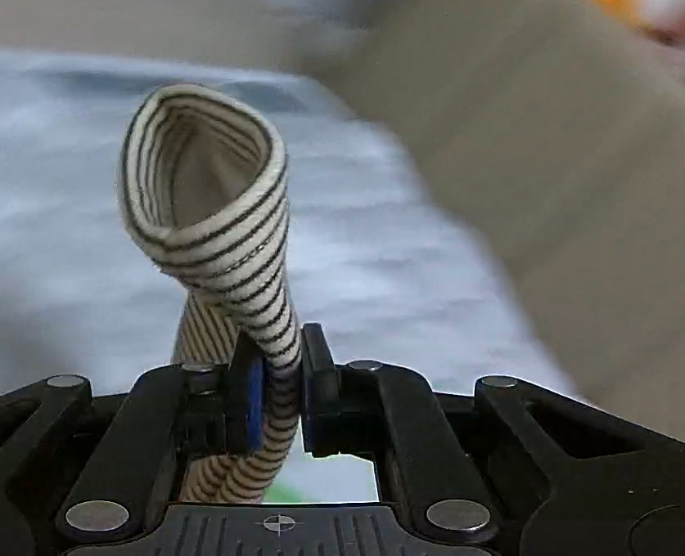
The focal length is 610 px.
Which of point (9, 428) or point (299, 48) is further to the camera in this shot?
point (299, 48)

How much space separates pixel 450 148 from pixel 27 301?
54.8 centimetres

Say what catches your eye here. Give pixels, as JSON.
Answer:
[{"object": "striped sleeve", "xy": [223, 222]}]

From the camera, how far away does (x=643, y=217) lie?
629 mm

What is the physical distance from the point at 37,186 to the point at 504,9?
1.866ft

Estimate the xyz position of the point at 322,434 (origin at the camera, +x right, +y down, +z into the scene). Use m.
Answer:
(-0.003, 0.029, 0.110)

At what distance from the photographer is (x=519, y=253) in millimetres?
712

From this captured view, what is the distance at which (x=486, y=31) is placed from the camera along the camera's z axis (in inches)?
27.30

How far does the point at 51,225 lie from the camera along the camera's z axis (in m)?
0.380

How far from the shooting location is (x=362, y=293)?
55.0cm

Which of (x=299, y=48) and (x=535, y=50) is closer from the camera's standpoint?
(x=535, y=50)

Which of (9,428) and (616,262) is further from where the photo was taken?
(616,262)

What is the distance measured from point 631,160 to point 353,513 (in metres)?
0.665

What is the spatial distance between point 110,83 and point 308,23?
88.5 centimetres

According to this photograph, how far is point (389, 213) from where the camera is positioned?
67.4 centimetres

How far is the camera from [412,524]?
0.066 m

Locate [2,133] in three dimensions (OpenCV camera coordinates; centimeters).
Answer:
(-24.4, -9.9, 38.4)

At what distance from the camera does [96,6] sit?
2.861 ft
